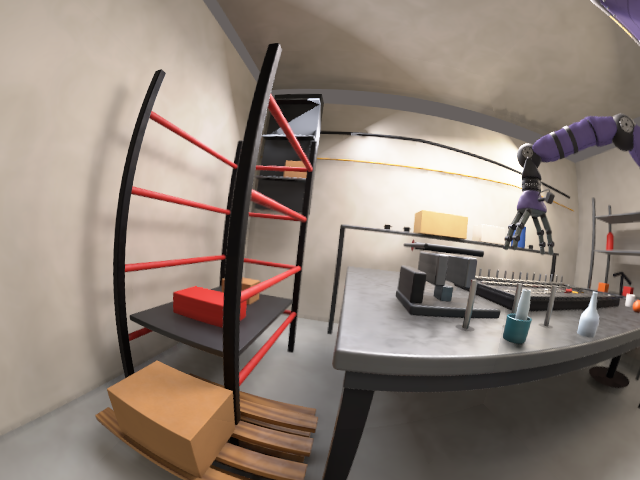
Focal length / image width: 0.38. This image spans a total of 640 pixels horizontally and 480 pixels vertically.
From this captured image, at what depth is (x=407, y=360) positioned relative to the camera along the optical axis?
417mm

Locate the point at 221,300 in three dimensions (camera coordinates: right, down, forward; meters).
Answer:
(-0.502, 0.309, 1.138)

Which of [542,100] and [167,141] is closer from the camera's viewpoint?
[167,141]

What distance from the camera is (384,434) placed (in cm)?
93.9

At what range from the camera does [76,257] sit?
0.735m

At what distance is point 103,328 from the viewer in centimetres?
88.8

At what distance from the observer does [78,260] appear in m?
0.748

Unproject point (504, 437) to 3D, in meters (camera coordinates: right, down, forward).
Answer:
(1.018, 1.090, 0.725)

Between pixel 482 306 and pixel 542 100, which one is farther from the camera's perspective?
pixel 542 100

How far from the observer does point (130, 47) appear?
0.720 metres

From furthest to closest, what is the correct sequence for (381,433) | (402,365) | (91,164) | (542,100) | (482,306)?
(542,100) > (381,433) > (91,164) > (482,306) > (402,365)

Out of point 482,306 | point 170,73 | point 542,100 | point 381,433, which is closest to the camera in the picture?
point 482,306

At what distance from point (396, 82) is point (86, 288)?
354.7 centimetres

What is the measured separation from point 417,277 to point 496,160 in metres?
2.909

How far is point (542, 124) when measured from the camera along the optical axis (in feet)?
7.260

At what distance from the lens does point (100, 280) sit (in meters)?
0.893

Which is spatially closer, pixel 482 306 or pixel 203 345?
pixel 482 306

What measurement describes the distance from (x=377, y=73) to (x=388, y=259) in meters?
2.264

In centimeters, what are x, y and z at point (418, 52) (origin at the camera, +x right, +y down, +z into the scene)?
(104.3, -198.5, 186.8)

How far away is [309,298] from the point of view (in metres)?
2.769

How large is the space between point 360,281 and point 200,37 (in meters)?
2.115

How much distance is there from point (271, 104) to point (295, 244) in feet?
6.669

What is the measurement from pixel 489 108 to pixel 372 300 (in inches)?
132.89
